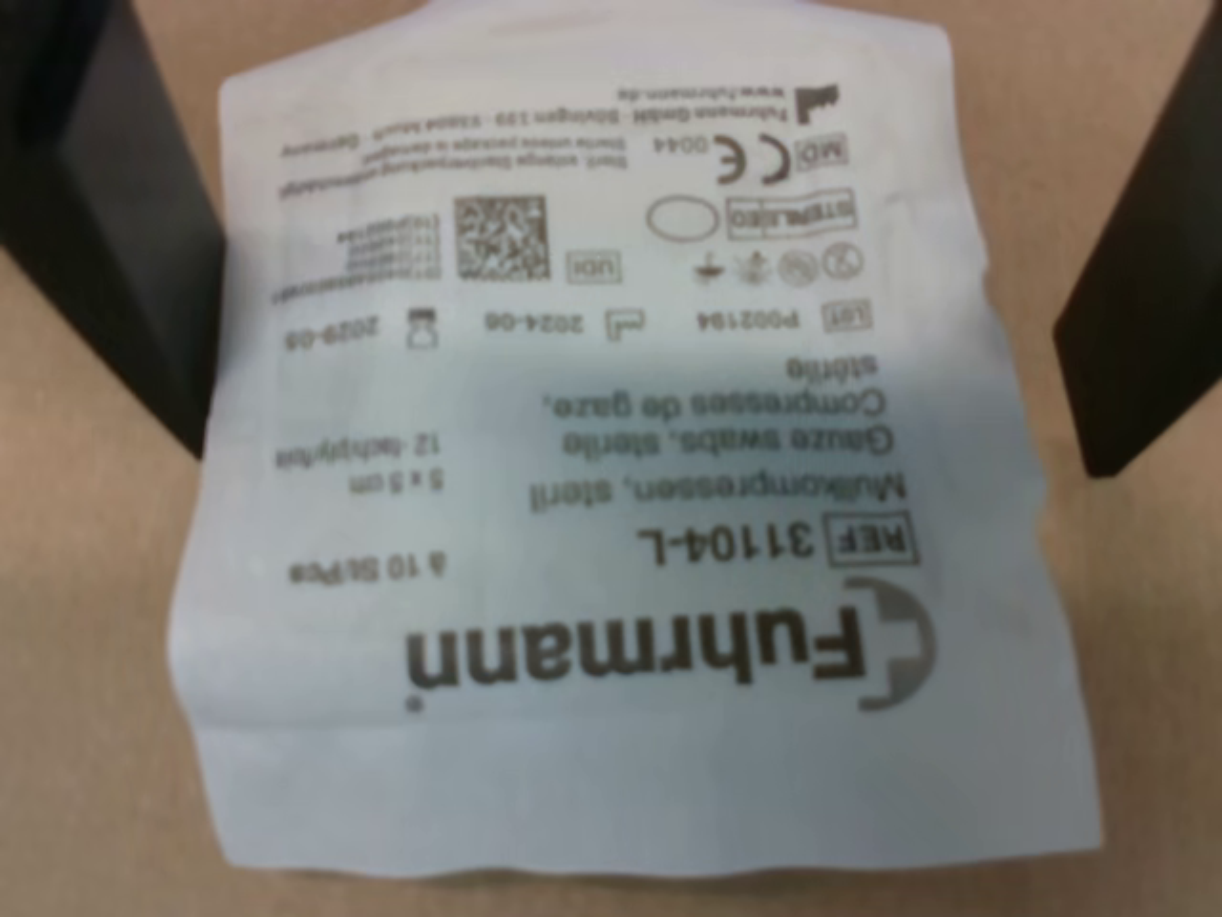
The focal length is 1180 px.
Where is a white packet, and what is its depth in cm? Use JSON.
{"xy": [623, 459], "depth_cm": 9.7}
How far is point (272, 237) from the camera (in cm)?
10.7
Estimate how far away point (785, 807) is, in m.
0.091
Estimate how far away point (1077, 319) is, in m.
0.116
